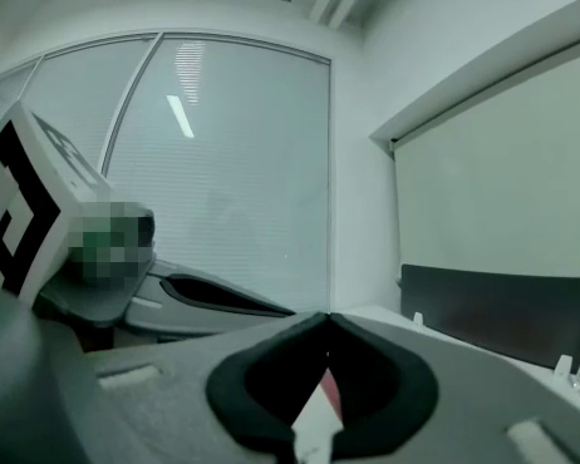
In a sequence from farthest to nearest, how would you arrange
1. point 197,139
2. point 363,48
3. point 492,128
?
1. point 363,48
2. point 197,139
3. point 492,128

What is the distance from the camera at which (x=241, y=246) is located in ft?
2.88

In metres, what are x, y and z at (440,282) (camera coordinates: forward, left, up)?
(0.532, -0.518, -0.192)

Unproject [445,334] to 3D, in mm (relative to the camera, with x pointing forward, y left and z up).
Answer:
(495, -530, -383)

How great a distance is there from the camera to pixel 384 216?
1023 millimetres

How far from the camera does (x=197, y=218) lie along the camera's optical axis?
2.762 ft

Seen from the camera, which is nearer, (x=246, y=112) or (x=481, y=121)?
(x=481, y=121)

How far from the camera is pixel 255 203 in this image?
90.2 centimetres

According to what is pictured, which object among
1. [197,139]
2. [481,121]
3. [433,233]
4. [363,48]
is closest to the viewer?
[481,121]

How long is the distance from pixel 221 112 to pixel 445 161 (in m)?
1.14

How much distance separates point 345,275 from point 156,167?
1.08 meters

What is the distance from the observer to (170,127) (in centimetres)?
82.2

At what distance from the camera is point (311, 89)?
1.00 m

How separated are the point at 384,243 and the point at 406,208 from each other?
240 millimetres

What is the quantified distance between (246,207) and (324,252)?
444mm

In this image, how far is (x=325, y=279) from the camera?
0.95 metres

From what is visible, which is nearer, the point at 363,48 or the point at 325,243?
the point at 325,243

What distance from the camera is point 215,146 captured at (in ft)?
2.85

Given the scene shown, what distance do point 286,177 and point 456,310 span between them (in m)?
0.92

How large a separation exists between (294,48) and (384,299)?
68.24 inches

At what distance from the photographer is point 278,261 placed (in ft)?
2.99

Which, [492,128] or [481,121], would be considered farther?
[481,121]

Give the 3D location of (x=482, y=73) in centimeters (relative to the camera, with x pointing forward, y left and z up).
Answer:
(35.0, -71.7, 62.4)
